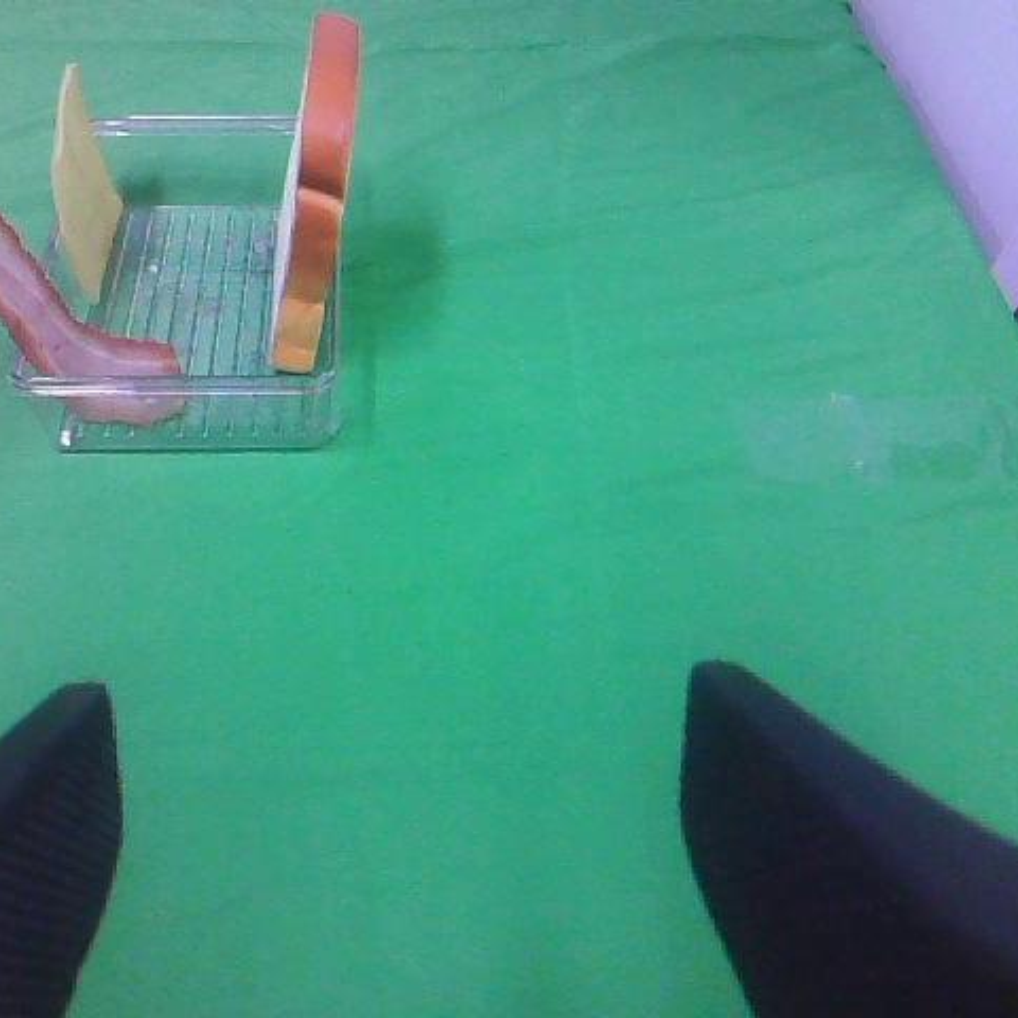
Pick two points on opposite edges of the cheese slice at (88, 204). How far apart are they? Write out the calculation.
Actual size: about 9.9 cm
Opposite edges: (66, 67), (101, 280)
Apparent size = sqrt((101 - 66)^2 + (280 - 67)^2) = 216 px
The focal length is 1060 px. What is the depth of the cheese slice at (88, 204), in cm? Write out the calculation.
Depth = focal length * actual size / apparent size = 1060 * 9.9 / 216 = 48.6 cm
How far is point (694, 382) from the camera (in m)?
0.492
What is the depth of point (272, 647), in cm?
40.2
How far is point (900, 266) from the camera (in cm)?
54.4
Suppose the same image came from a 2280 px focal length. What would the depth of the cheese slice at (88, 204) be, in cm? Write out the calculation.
Depth = focal length * actual size / apparent size = 2280 * 9.9 / 216 = 104.5 cm
